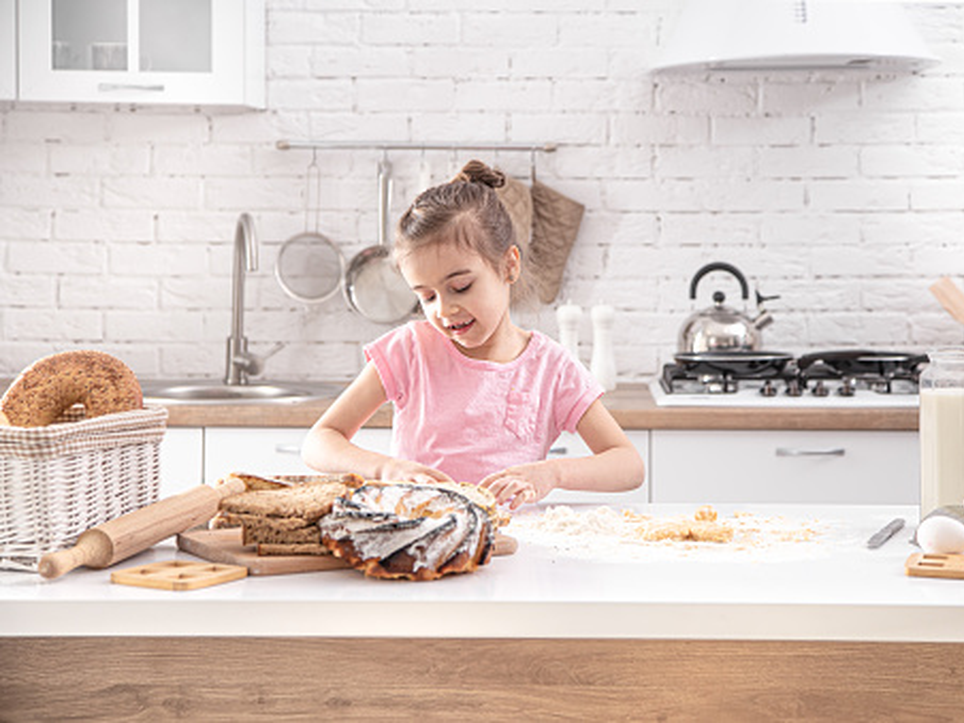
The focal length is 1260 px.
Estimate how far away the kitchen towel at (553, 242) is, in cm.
351.8
